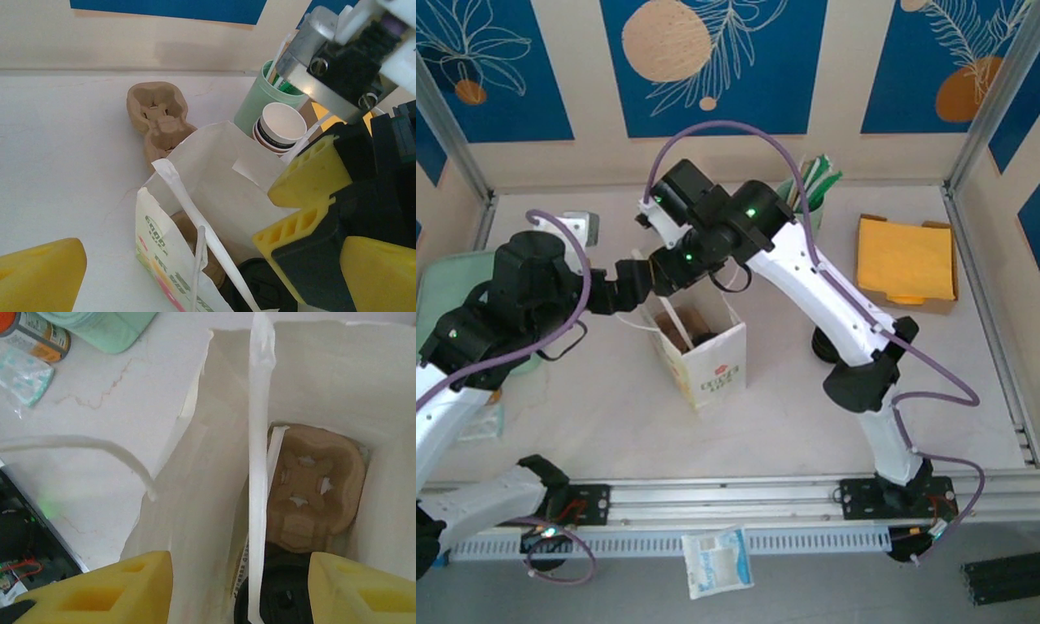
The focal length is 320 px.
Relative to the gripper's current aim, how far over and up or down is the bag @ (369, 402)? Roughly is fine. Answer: 0.07 m right / 0.02 m up
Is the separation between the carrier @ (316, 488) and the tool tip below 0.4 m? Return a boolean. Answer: true
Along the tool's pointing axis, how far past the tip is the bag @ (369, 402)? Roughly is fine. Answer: 0.10 m
